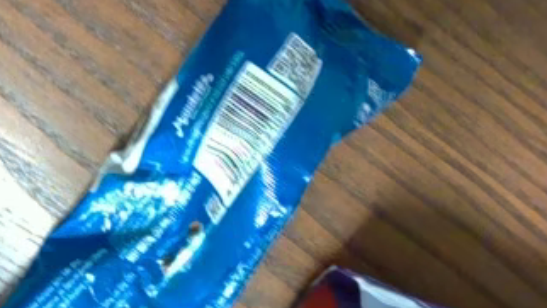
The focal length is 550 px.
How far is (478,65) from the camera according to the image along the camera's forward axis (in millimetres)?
181

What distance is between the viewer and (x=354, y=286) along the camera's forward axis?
6.29 inches

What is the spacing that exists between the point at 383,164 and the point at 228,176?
0.06 m

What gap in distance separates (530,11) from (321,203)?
85 mm

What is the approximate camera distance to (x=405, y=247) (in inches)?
7.49

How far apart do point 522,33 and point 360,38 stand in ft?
0.20

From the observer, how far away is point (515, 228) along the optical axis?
0.638 ft

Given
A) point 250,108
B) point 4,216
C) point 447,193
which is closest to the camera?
point 250,108

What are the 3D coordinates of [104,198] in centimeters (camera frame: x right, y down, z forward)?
(-5.1, 1.3, 16.2)

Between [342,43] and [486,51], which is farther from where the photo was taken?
[486,51]

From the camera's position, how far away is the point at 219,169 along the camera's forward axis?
14.9cm

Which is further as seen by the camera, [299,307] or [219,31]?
[299,307]

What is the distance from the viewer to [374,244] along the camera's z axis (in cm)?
18.8

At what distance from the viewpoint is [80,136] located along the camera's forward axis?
16.7cm

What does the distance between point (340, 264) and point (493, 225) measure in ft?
0.17

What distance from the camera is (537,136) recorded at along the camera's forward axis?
18.9cm

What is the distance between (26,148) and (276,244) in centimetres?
8.6

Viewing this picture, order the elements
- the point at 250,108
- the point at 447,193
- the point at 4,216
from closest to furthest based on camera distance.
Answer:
the point at 250,108 → the point at 4,216 → the point at 447,193

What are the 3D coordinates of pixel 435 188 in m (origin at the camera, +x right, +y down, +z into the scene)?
(0.051, 0.011, 0.187)

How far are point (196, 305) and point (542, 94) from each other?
4.92 inches

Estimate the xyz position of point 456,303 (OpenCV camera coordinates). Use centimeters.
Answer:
(6.1, 5.1, 19.7)

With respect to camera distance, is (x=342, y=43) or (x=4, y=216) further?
(x=4, y=216)

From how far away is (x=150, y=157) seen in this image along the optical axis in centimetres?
15.7
